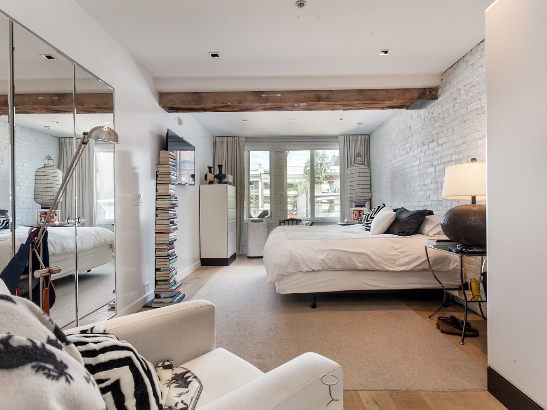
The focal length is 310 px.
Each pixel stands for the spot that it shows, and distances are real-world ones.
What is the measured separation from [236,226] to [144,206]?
10.2ft

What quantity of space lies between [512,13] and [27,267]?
2719 millimetres

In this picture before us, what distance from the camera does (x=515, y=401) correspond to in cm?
147

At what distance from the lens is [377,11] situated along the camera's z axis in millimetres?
2322

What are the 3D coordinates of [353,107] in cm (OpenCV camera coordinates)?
(100, -122, 382)

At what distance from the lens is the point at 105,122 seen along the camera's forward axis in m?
2.51

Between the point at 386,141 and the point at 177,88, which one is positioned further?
the point at 386,141

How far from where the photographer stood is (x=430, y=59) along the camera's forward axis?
3121 mm

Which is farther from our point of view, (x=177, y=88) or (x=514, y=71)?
(x=177, y=88)

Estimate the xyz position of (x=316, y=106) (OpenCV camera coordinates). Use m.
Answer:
(0.53, -1.22, 3.76)

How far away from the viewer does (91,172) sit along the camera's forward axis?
2.37 m

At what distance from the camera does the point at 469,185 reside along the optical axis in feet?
7.62

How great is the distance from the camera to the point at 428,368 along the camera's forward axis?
190 cm

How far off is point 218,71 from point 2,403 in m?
3.47

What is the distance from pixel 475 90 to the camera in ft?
9.13

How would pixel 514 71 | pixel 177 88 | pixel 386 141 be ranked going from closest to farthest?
pixel 514 71 → pixel 177 88 → pixel 386 141

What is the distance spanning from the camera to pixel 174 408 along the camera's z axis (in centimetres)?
90

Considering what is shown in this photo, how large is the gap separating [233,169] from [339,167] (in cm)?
224

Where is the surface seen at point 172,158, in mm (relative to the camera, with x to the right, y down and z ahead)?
(-1189, -544, 3608)

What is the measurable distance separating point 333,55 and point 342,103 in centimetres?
75

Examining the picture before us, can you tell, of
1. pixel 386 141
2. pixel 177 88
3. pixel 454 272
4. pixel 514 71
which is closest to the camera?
pixel 514 71

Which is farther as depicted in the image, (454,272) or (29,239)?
(454,272)

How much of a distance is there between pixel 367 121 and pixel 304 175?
5.85ft
